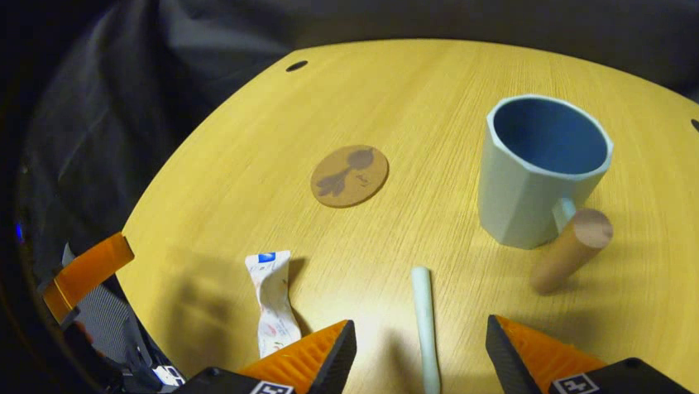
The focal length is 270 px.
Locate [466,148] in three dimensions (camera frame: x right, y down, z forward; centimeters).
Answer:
(11.5, -5.7, 24.5)

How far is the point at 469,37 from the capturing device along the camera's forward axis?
1.375ft

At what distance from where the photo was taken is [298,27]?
579 millimetres

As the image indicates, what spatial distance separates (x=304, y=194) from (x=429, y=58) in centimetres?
34.8

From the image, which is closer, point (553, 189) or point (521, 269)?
point (553, 189)

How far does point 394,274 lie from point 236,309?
163 mm

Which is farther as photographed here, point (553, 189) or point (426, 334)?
point (426, 334)

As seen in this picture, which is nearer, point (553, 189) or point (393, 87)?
point (553, 189)

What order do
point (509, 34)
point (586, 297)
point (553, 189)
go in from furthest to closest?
point (509, 34)
point (586, 297)
point (553, 189)

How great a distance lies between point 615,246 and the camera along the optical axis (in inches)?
5.07

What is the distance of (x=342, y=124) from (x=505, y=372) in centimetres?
33.3

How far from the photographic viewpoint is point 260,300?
0.598ft

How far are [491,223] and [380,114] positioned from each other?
0.719 feet

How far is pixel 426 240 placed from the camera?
0.663 ft

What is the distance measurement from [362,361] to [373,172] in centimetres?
19.3

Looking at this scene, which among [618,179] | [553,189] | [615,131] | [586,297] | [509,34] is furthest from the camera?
[509,34]

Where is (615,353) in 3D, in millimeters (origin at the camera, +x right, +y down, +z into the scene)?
(177, 128, 81)

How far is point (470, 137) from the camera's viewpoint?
0.252 meters

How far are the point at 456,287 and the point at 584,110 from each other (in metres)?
0.300

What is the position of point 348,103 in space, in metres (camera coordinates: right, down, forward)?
(-0.008, -0.154, 0.368)

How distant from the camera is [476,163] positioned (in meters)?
0.229

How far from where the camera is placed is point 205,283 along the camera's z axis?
0.850 ft

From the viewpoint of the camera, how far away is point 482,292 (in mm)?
160
